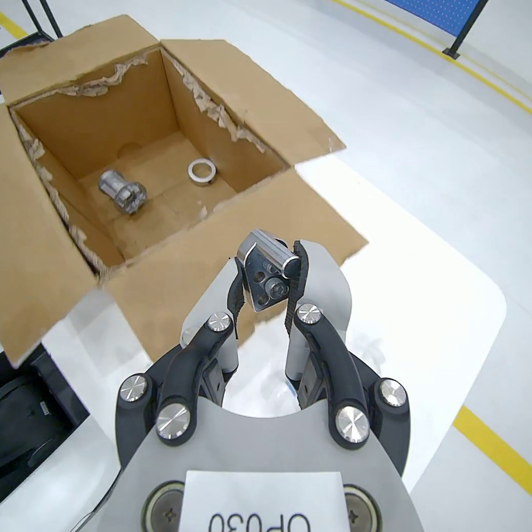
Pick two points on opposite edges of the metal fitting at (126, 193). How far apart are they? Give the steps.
Real size ≈ 7.7 cm
Endpoints: (105, 172), (140, 206)
Size in pixels = sqrt((140 - 105)^2 + (206 - 172)^2) = 49 px
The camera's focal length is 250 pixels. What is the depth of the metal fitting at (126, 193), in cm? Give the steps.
Distance = focal length * real size / size in pixels = 250 * 7.7 / 49 = 39.3 cm
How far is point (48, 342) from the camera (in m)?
0.356
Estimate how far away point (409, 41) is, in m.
1.975
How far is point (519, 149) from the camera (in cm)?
156.3
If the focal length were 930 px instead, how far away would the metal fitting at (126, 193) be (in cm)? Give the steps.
Distance = focal length * real size / size in pixels = 930 * 7.7 / 49 = 146.1 cm
